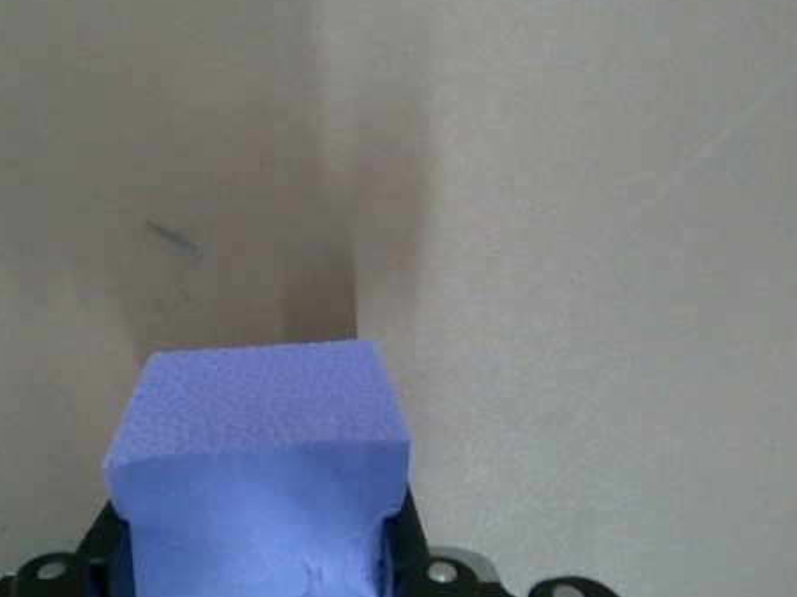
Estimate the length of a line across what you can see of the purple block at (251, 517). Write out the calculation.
Real size ≈ 5.1 cm
Opposite edges: (126, 517), (384, 517)
Size in pixels = 384 - 126 = 258 px
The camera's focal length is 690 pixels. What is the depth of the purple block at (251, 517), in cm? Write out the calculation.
Depth = focal length · real size / size in pixels = 690 · 5.1 / 258 = 13.6 cm
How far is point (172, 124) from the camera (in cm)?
19.8
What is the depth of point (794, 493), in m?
0.208
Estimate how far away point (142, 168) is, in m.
0.202
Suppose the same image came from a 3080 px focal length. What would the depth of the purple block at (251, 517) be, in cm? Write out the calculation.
Depth = focal length · real size / size in pixels = 3080 · 5.1 / 258 = 60.9 cm
